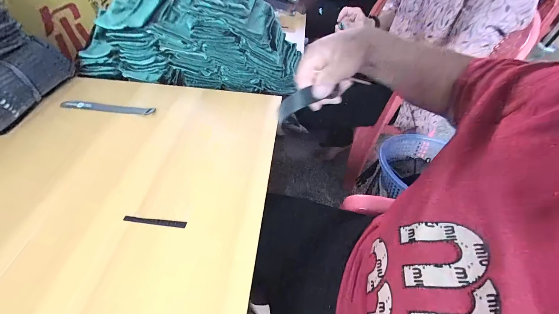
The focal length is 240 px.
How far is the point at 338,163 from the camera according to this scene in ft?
3.125

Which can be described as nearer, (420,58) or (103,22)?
(420,58)

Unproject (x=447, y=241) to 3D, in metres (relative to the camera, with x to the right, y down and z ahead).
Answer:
(0.125, 0.062, 0.177)

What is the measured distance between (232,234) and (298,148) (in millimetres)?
432

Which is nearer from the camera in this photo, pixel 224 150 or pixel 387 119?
pixel 224 150

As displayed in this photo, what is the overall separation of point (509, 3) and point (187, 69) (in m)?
0.741

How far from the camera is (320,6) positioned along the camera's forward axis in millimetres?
1225

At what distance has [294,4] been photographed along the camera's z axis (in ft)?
3.228

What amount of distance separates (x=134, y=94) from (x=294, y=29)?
2.439ft

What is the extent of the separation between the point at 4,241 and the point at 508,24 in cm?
111.7

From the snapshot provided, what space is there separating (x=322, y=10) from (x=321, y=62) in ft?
3.991

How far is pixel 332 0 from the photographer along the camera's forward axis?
118.5 cm

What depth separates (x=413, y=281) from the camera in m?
0.178

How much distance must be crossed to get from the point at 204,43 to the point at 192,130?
201 millimetres

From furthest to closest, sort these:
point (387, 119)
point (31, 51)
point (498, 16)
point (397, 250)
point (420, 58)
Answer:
point (387, 119)
point (498, 16)
point (31, 51)
point (420, 58)
point (397, 250)

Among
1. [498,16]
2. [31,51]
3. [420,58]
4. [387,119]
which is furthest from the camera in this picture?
[387,119]

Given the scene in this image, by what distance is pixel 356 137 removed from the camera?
867 millimetres

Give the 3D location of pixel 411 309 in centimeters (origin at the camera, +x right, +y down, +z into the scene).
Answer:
(9.4, 10.9, 17.0)

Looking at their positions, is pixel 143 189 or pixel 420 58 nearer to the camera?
pixel 420 58

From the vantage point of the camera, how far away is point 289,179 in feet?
3.287

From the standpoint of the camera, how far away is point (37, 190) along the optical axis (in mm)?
488

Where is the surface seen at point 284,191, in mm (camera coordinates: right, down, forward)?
(23, 146, 1024)

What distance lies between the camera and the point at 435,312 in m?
0.159
